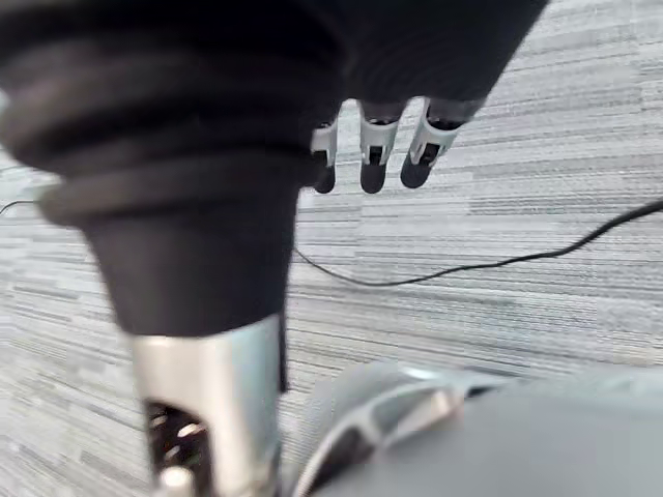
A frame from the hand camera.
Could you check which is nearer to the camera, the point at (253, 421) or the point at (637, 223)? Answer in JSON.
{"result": "point at (253, 421)"}
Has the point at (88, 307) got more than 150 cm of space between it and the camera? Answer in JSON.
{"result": false}
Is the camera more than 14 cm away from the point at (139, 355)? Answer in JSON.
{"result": false}
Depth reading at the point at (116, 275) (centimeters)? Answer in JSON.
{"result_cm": 5.1}
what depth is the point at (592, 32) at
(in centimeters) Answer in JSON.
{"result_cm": 61.5}
